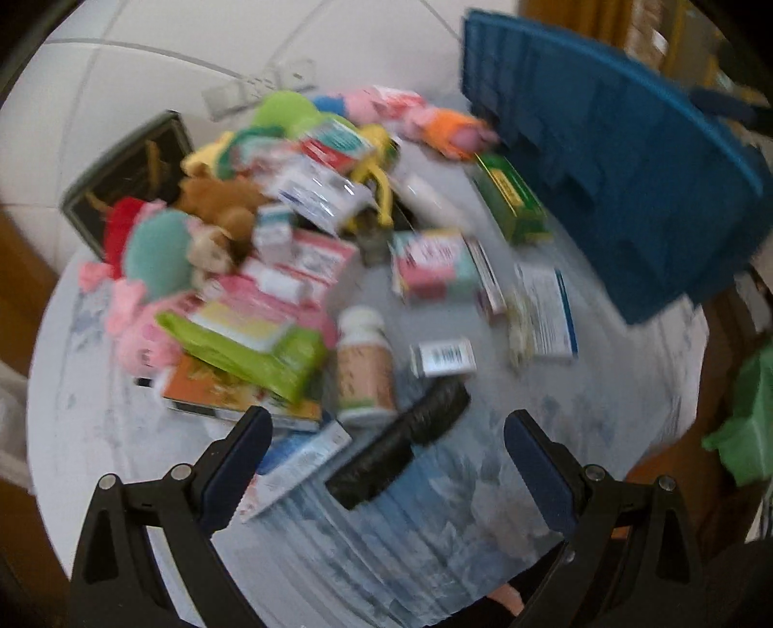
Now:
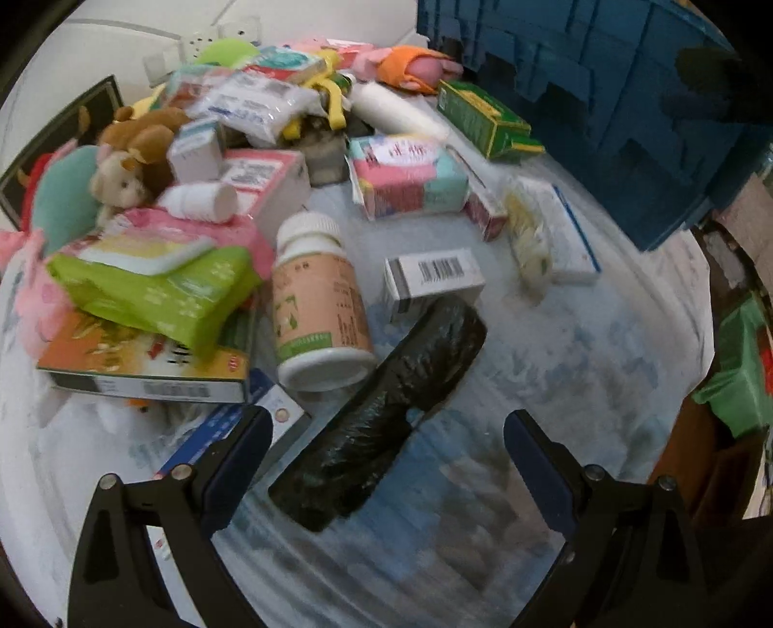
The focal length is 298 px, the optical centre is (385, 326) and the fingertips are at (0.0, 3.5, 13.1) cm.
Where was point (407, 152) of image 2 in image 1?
[436, 254]
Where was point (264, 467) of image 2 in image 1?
[319, 469]
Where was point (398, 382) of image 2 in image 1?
[408, 428]
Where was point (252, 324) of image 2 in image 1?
[322, 381]
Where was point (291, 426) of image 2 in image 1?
[342, 446]
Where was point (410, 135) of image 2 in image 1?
[442, 232]
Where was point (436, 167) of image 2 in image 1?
[457, 270]
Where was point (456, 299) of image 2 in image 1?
[453, 378]
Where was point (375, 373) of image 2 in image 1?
[396, 421]
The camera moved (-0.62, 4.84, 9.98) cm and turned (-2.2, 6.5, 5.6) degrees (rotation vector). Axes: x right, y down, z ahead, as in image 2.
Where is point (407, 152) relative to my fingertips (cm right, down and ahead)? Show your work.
Same point in image 1: (436, 254)
Lens distortion: too large to triangulate
Depth by eye: about 21.3 cm
Right of the camera: about 1.7 cm
Down from the camera: about -14.2 cm
From the fingertips = (right, down, depth) - fingertips = (1.7, -14.2, 21.3) - (0.0, 3.5, 13.1) = (1.7, -17.7, 8.2) cm
Between the fingers? no
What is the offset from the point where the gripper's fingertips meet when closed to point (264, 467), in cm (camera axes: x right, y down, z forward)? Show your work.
Same point in image 1: (319, 469)
Lens distortion: too large to triangulate
Depth by eye: about 14.3 cm
Right of the camera: about -6.7 cm
Down from the camera: about 7.8 cm
From the fingertips = (right, down, depth) - fingertips = (-6.7, 7.8, 14.3) - (0.0, 3.5, 13.1) = (-6.7, 4.3, 1.2) cm
Between the fingers? no
